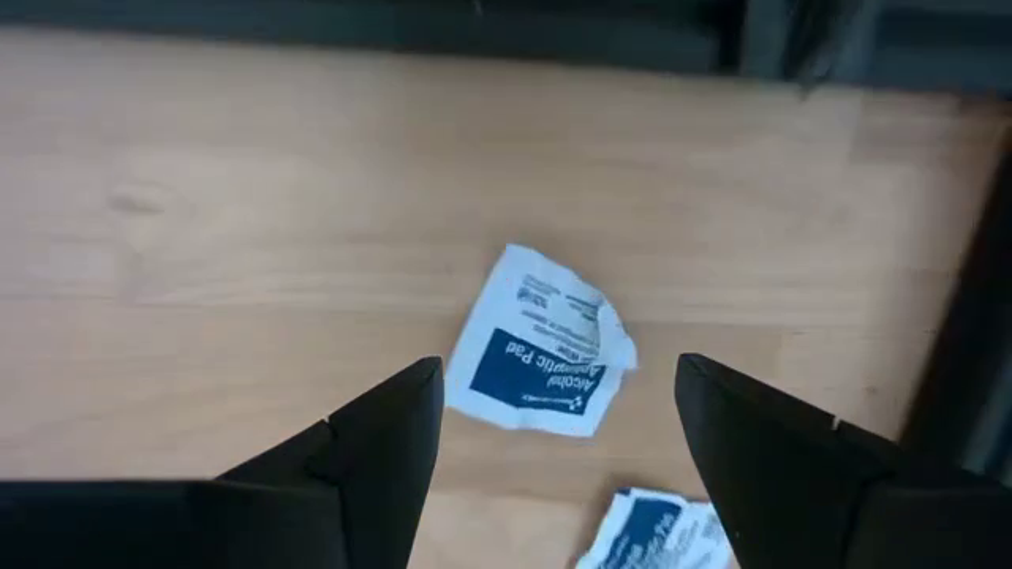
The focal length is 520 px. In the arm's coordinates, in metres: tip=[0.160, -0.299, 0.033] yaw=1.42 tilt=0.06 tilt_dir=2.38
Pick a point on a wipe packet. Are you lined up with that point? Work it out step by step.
Wipe packet: at (538, 362)
Where the gripper would land: (545, 326)
Error right in the image ≈ -0.001 m
Error up in the image ≈ -0.010 m
Image right, in the arm's axes = (cos(yaw), sin(yaw)) = (cos(1.42), sin(1.42)) = (0.150, 0.989)
Image up, in the arm's axes = (-sin(yaw), cos(yaw)) = (-0.989, 0.150)
Move = error right * image right + error up * image up = -0.001 * (0.150, 0.989) + (-0.010) * (-0.989, 0.150) = (0.010, -0.002) m
New position = tip + move = (0.160, -0.299) + (0.010, -0.002) = (0.170, -0.301) m
Length of the move = sqrt(0.010^2 + (-0.002)^2) = 0.010 m
Lined up (within 0.02 m)? 0.010 < 0.02, so yes
